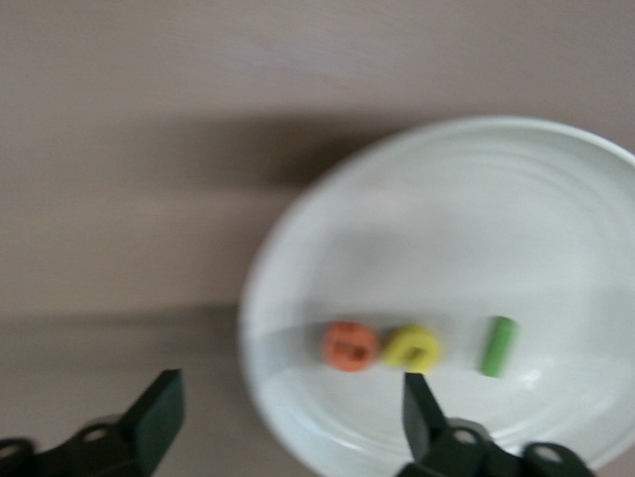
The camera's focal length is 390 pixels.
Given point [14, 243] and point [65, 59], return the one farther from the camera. Point [14, 243].
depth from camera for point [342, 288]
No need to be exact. About 19 centimeters.
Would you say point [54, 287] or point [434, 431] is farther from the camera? Point [54, 287].
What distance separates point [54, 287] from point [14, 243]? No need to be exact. About 3 centimeters.
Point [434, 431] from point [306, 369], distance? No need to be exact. About 9 centimeters.
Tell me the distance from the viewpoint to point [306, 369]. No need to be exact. About 20 centimeters.
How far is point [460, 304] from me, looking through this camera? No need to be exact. About 19 centimeters.
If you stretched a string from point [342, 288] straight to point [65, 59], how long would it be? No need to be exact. About 15 centimeters.
